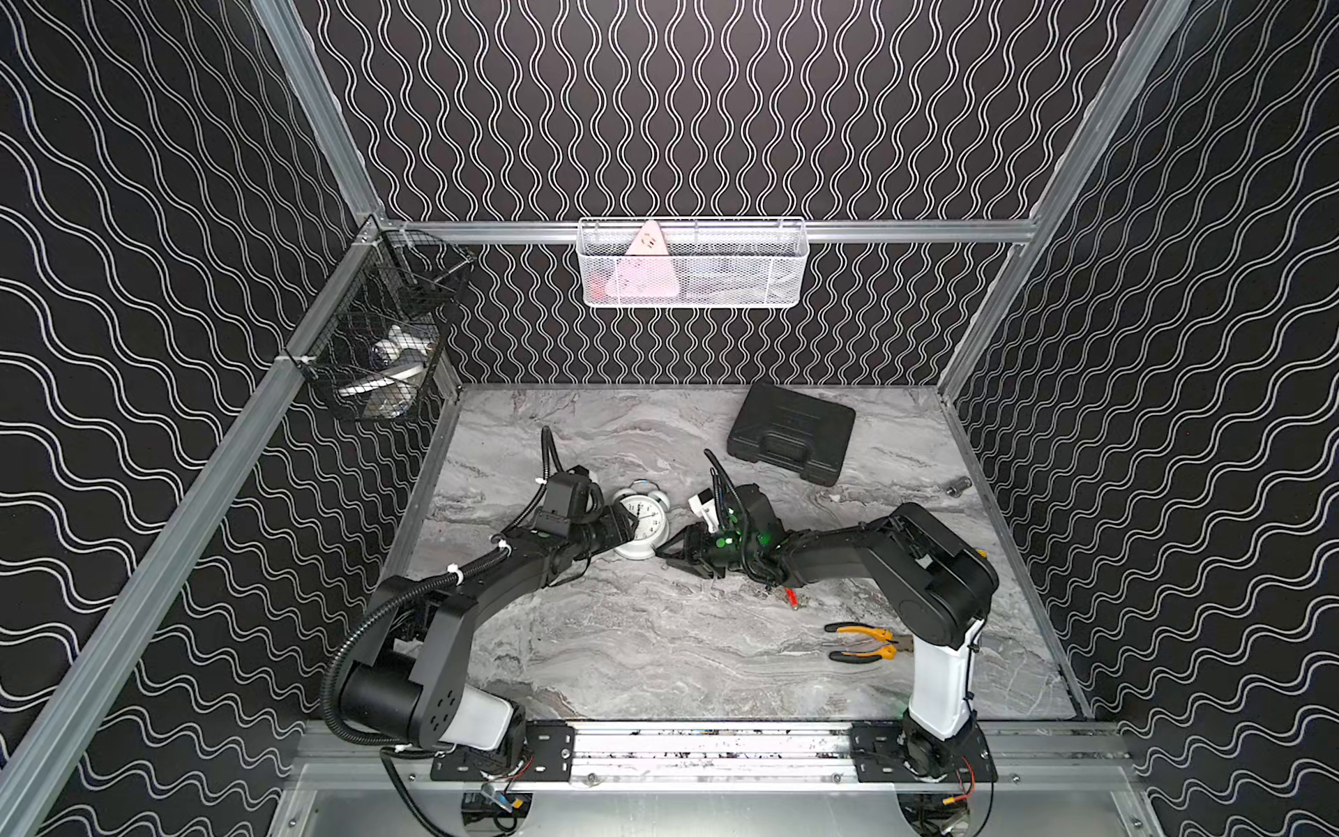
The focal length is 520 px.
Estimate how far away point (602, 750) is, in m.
0.773
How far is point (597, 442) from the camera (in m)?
1.128
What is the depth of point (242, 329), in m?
0.657
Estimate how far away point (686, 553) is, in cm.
84.3
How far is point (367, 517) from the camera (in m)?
0.931
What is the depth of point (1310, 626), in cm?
53.1
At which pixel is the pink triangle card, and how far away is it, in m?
(646, 270), 0.915 m
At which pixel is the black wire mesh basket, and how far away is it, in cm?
(369, 349), 85.7 cm
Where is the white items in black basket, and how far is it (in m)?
(399, 357), 0.880 m
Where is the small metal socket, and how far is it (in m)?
(966, 481), 1.032 m
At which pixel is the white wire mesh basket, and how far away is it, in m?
(623, 262), 0.915 m
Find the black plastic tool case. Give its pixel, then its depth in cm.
(775, 426), 108.4 cm
